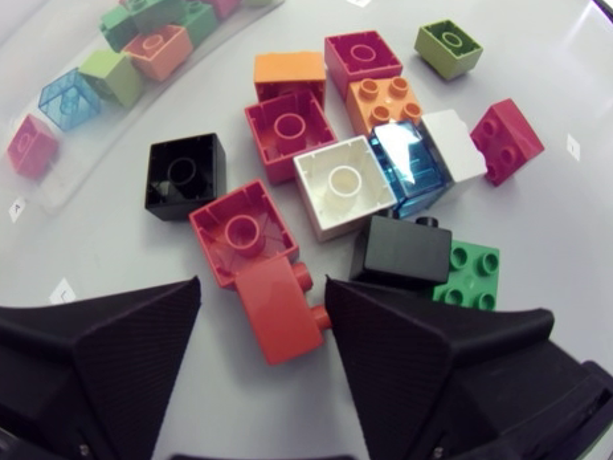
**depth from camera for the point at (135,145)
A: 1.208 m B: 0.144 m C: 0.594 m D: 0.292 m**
B: 0.144 m

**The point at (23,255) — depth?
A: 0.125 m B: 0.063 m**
A: 0.125 m

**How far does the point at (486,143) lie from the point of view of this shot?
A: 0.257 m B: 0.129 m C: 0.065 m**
B: 0.129 m

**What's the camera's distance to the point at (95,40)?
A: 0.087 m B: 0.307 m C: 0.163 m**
A: 0.087 m

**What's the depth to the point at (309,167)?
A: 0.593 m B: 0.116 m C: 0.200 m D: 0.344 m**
B: 0.116 m

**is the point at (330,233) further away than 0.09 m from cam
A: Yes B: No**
A: Yes

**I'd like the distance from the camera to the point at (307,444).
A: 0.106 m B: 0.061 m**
A: 0.106 m

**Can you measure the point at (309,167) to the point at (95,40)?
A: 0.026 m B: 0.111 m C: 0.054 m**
B: 0.111 m

